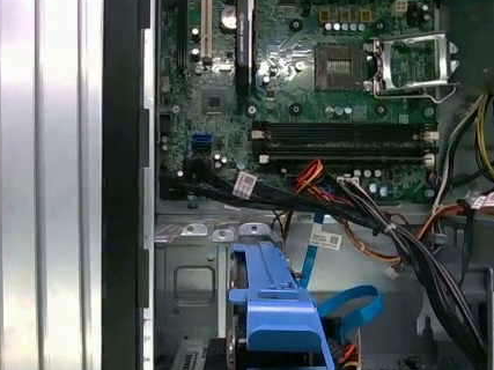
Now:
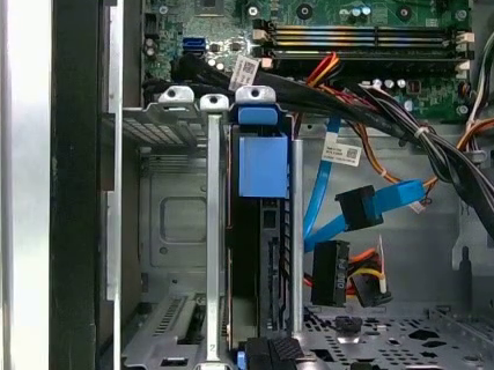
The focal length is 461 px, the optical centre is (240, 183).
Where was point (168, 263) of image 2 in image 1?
[180, 322]
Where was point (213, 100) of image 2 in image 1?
[222, 233]
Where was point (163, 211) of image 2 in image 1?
[176, 277]
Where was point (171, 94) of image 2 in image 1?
[190, 229]
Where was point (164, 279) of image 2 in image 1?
[177, 335]
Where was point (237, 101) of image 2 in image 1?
[240, 233]
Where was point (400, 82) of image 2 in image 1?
[377, 172]
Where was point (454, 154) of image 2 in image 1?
[415, 246]
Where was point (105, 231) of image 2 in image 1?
[142, 338]
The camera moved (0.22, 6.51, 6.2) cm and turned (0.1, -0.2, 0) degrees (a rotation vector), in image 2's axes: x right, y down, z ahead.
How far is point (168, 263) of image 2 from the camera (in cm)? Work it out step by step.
Same point in image 1: (180, 322)
Lens distortion: small
Corrected for the turn = (180, 322) rotated by (-0.1, 0.2, 0) degrees = (182, 323)
Disparity in y = 323 - 263 = 60 px
Pixels from centre = 323 - 183 = 140 px
Depth = (focal length * move down - pixels from centre * move ahead) / disparity = (461 * 6.51 - 140 * 6.2) / 60 = (3001.11 - 868) / 60 = 2133.11 / 60 = 35.6 cm
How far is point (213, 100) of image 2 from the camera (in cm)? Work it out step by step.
Same point in image 1: (222, 233)
Lens distortion: small
Corrected for the turn = (222, 233) rotated by (-0.1, 0.2, 0) degrees = (224, 234)
Disparity in y = 234 - 100 = 134 px
Pixels from centre = 234 - 183 = 51 px
Depth = (focal length * move down - pixels from centre * move ahead) / disparity = (461 * 6.51 - 51 * 6.2) / 134 = (3001.11 - 316.2) / 134 = 2684.91 / 134 = 20.0 cm
